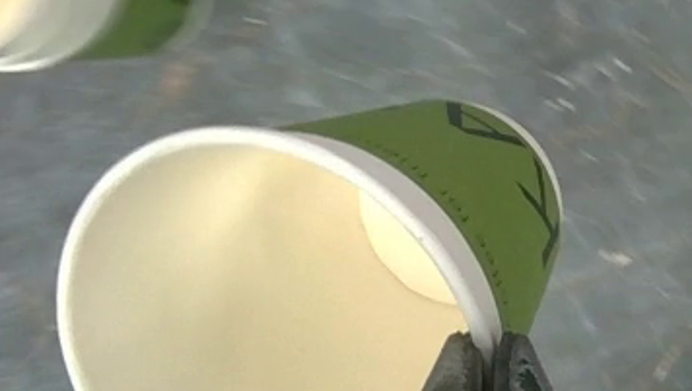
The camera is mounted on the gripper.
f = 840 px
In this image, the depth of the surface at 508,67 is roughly 397 mm.
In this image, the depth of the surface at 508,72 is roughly 397 mm.
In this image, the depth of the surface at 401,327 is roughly 211 mm.
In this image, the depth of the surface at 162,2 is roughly 383 mm.
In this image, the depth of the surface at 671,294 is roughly 384 mm.
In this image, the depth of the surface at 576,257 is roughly 396 mm.
